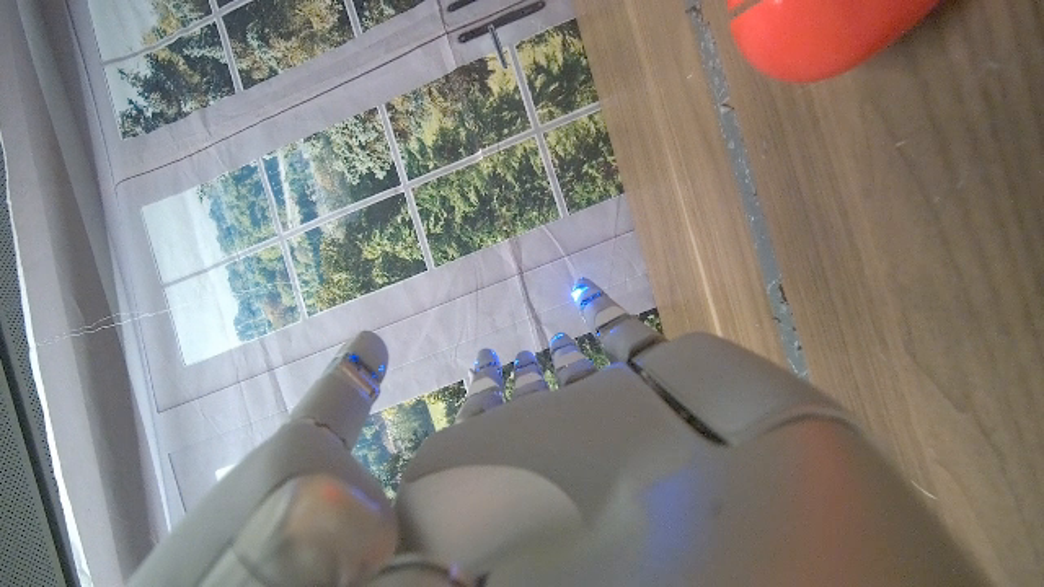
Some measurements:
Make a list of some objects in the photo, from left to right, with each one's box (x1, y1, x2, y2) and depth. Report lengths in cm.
window print curtain: [70, 0, 652, 523]; 53.0 cm
red plastic object: [728, 0, 938, 82]; 10.9 cm

